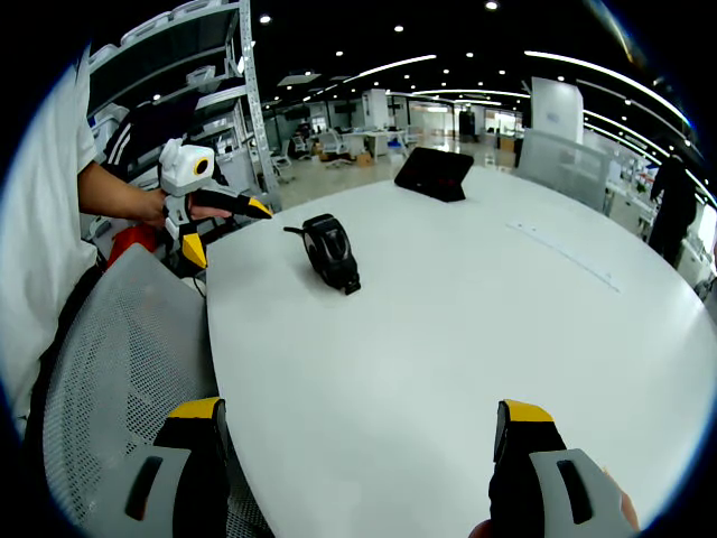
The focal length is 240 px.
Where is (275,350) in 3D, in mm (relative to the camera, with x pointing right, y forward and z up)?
(-96, 244, -72)

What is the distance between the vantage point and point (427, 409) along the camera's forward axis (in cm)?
17.8

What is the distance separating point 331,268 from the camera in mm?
299

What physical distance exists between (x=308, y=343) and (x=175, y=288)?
236mm

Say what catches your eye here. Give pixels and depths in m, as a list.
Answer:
- tape measure (333,253): 0.292 m

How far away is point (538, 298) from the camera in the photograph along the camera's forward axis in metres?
0.254

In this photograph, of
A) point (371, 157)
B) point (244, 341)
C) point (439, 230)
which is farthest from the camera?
point (371, 157)

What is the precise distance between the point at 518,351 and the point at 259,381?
0.271 meters

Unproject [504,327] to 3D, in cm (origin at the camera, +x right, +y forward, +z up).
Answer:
(16.1, 23.0, -4.9)

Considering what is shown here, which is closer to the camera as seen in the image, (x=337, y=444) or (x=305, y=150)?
(x=337, y=444)

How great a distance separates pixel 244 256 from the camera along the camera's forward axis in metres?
0.426

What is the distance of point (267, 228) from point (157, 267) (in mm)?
294

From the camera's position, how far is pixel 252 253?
428 millimetres

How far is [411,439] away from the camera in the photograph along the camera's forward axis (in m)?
0.158

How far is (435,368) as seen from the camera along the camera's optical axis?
0.208 m

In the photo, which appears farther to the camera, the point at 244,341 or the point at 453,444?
the point at 244,341

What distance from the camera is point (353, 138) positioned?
422.3cm

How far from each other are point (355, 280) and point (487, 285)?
177 millimetres
